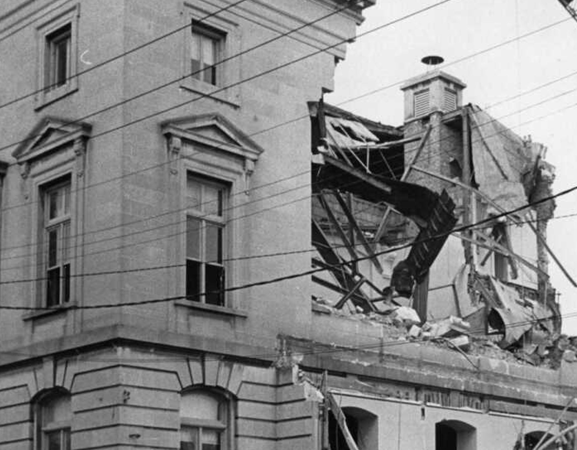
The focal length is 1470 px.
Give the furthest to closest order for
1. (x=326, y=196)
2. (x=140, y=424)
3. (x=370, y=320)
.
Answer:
1. (x=326, y=196)
2. (x=370, y=320)
3. (x=140, y=424)

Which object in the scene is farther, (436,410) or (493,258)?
(493,258)

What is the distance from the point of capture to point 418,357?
39010mm

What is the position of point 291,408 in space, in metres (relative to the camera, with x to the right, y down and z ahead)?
(0.08, 4.39, 35.14)

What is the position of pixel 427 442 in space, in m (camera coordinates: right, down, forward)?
(3.61, 5.63, 38.17)

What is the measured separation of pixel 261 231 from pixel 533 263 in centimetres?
1899

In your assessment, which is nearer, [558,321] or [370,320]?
[370,320]

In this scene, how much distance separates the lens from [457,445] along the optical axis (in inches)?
1588

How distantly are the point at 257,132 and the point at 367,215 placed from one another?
38.6 ft

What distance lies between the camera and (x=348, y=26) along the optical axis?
3978cm

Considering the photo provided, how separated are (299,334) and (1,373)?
7.49 meters

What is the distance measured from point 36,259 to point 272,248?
5.87m

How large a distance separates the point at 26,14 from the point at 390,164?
16495mm

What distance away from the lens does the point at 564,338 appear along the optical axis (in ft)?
152

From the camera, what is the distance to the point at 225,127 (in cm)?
3575

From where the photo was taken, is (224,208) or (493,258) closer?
(224,208)

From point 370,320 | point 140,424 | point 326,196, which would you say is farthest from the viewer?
point 326,196

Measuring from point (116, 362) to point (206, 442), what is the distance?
129 inches

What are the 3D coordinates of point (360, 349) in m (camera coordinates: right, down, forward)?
(1.82, 3.17, 37.45)

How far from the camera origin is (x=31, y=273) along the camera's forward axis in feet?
118

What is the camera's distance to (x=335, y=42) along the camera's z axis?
39.3 meters

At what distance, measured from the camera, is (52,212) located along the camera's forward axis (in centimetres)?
3632

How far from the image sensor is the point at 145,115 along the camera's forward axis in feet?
112
